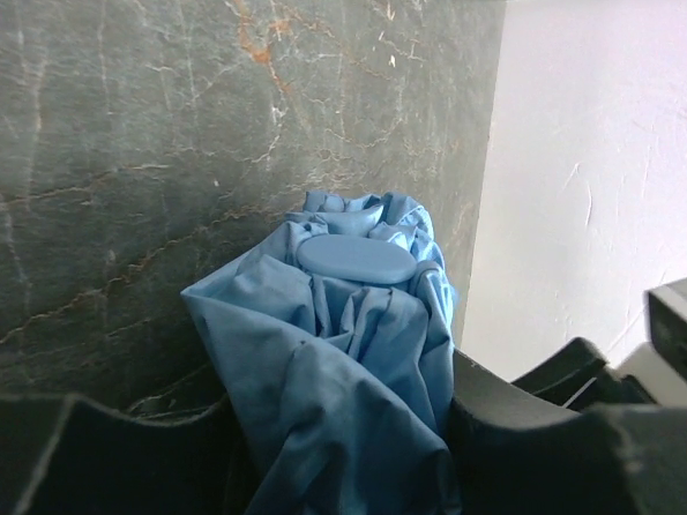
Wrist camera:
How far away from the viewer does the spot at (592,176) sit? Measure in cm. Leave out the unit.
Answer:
69.7
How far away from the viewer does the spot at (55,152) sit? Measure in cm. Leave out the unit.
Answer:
8.8
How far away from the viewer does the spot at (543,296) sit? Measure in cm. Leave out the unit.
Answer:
71.3
